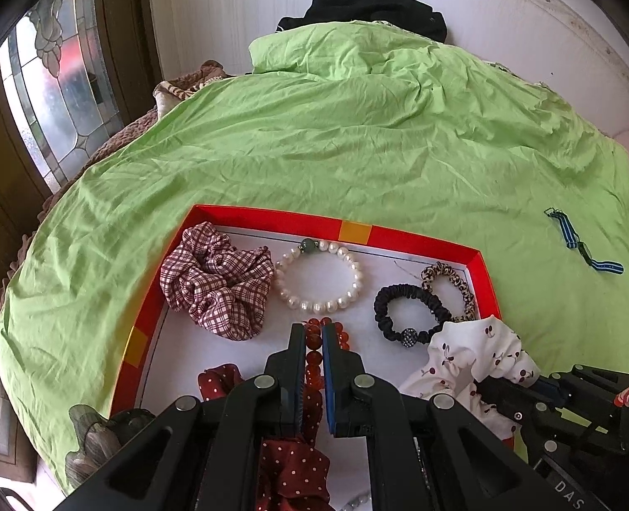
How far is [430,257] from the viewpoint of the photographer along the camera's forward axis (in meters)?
0.21

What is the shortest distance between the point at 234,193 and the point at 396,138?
26.3cm

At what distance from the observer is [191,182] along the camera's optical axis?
9.62 inches

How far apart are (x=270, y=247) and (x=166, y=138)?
0.28m

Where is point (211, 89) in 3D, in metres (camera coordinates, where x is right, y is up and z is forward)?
(-0.186, 0.305, 0.368)

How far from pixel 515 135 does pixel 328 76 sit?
0.40 metres

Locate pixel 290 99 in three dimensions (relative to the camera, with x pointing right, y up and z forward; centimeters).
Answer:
(-3.8, 25.0, 35.1)

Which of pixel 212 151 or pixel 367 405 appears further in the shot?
pixel 212 151

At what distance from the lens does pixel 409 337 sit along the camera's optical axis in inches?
6.44

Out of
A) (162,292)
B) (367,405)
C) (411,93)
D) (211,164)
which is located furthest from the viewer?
(411,93)

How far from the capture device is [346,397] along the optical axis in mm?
73

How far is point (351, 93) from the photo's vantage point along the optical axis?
35.4 cm

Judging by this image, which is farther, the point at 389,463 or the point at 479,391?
the point at 479,391

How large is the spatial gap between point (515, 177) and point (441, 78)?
0.23 meters

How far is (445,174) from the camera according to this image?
312 millimetres

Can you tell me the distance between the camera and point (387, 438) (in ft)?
0.17

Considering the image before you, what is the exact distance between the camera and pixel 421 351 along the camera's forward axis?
0.543 ft

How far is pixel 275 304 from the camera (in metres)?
0.18

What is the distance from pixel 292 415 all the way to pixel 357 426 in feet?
0.07

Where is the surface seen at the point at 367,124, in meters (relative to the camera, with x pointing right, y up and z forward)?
(0.085, 0.212, 0.369)

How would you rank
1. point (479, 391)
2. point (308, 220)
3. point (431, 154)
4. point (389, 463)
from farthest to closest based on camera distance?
point (431, 154) > point (308, 220) > point (479, 391) > point (389, 463)

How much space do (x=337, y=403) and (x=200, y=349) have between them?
12.0 cm
